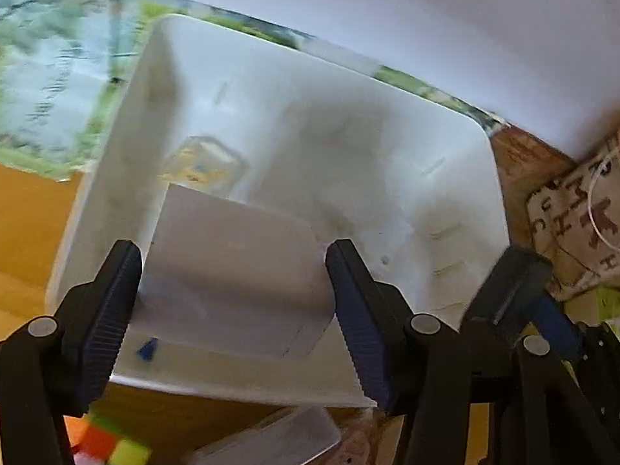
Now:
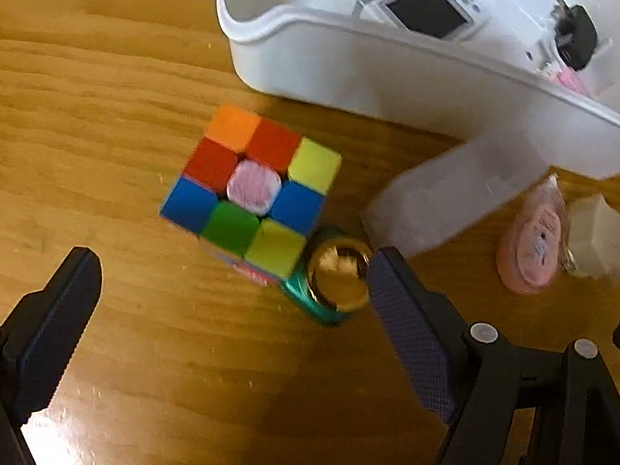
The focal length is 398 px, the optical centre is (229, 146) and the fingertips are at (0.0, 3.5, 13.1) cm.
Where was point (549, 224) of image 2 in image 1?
[356, 450]
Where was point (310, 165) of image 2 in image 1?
[125, 458]
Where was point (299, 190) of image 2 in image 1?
out of view
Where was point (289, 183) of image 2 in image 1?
out of view
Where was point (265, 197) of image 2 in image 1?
out of view
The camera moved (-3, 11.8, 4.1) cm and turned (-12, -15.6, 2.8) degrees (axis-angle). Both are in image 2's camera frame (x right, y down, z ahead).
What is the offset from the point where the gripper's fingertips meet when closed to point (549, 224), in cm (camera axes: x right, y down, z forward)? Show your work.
Match in image 1: (356, 450)
Lens distortion: too large to triangulate
Depth ≈ 17.5 cm
Right of the camera ≈ 18.9 cm
Down from the camera ≈ 4.6 cm
Offset = (right, down, depth) - fingertips = (18.9, 4.6, 17.5) - (0.0, 3.5, 13.1) = (18.9, 1.1, 4.4) cm
Would closing now pinch that exact spot? no
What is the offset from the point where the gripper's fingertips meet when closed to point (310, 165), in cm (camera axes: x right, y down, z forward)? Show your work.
Match in image 1: (125, 458)
Lens distortion: too large to triangulate
Depth ≈ 14.9 cm
Right of the camera = (x - centre x) * depth / focal length = (310 - 229) * 14.9 / 398 = 3.0 cm
Down from the camera = (y - centre y) * depth / focal length = (165 - 146) * 14.9 / 398 = 0.7 cm
Offset = (right, down, depth) - fingertips = (3.0, 0.7, 14.9) - (0.0, 3.5, 13.1) = (3.0, -2.8, 1.8) cm
Would closing now pinch that exact spot? no
